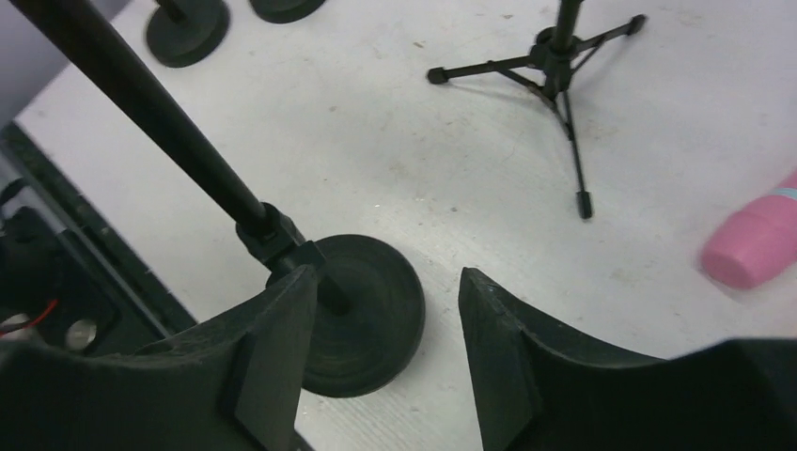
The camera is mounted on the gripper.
1. If this photo were cut into a left photo and a right photo, which one, left or right, would the glossy pink plastic microphone mostly be missing from?
A: left
B: right
A
2. Swiping the glossy pink plastic microphone toward the gripper: left or right, from the camera's view?
A: left
B: right
A
